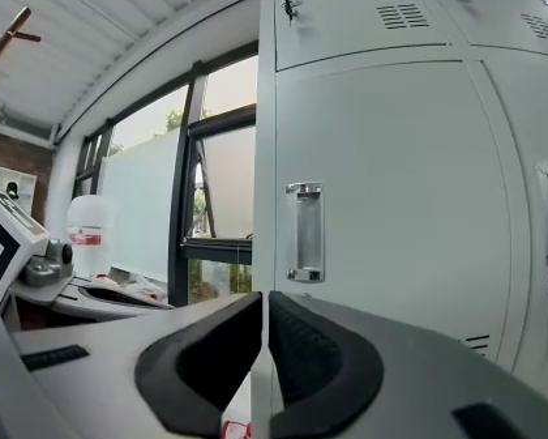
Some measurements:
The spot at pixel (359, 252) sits 18.8 centimeters from the camera.
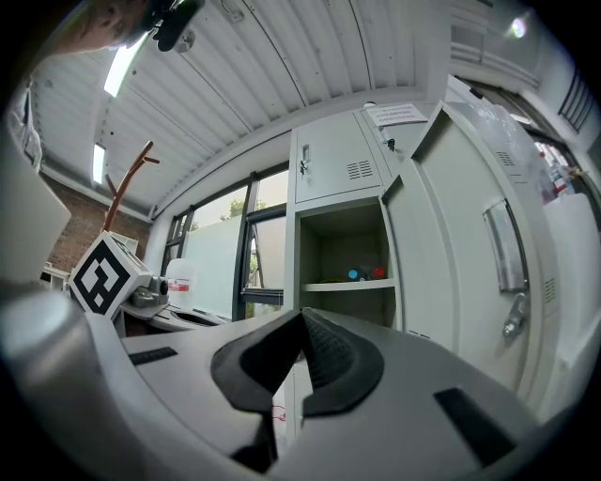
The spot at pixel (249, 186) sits 161.8 centimeters from the camera.
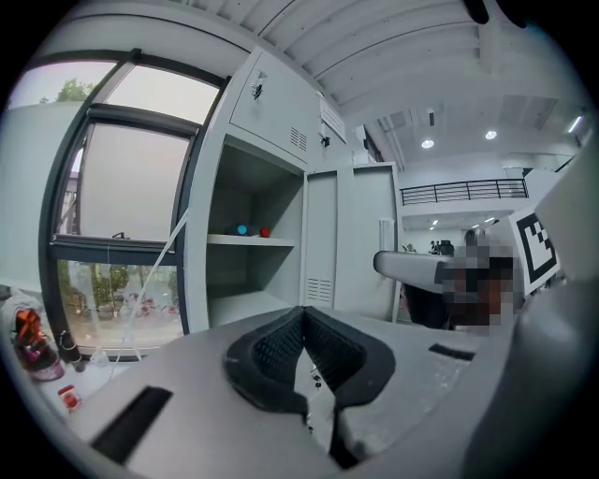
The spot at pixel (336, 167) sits 36.0 centimeters from the camera.
